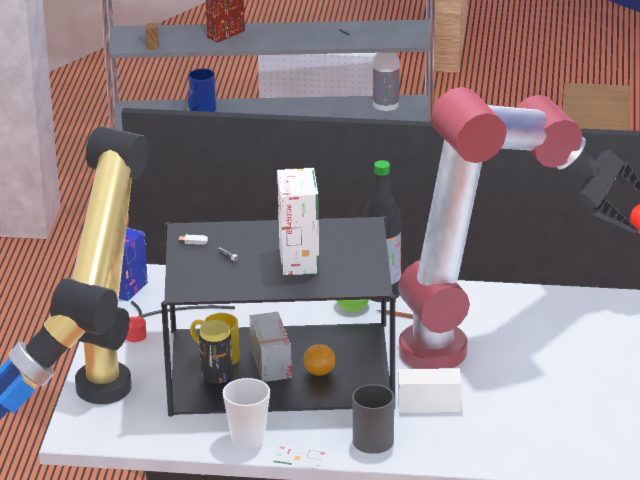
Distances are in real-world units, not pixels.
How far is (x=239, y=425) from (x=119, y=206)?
46.0 cm

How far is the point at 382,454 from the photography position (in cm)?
418.2

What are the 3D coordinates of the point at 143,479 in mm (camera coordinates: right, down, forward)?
(-417, 566, 5384)

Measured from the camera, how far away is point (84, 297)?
3.910m

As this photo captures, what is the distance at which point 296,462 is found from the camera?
4164 millimetres

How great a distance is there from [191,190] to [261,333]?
66.0 cm

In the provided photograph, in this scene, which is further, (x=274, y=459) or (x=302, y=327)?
(x=302, y=327)

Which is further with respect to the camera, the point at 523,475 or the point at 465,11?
the point at 465,11

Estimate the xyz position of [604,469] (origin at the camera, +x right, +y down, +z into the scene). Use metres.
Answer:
(0.517, 0.417, 4.135)

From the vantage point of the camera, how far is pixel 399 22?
19.389 ft

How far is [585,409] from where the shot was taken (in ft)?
14.081

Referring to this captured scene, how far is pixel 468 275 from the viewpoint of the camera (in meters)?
4.973

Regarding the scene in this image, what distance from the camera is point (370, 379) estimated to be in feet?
14.349

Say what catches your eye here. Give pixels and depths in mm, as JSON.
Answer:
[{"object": "mug", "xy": [373, 418], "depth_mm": 4142}]

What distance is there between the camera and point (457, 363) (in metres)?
4.410

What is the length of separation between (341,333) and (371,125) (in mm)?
524

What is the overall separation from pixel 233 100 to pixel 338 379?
1.789m

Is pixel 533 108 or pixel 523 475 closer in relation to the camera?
pixel 523 475
